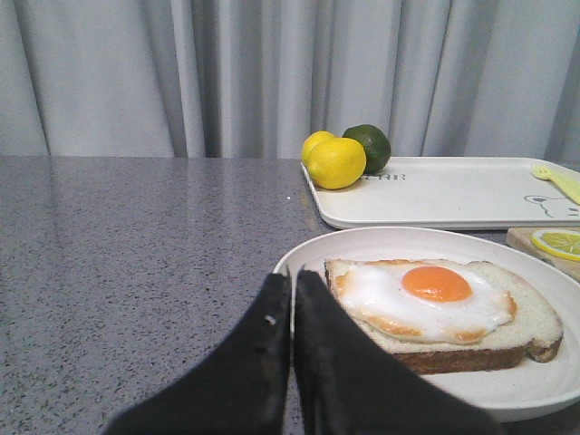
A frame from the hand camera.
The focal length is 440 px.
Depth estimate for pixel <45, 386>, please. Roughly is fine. about 232 millimeters
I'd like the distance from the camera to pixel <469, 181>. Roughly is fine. about 596 millimeters
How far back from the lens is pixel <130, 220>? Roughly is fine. about 453 millimeters
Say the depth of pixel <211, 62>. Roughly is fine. about 698 millimeters
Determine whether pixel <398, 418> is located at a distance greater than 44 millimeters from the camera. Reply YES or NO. YES
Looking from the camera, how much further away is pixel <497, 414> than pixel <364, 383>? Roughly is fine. about 120 millimeters
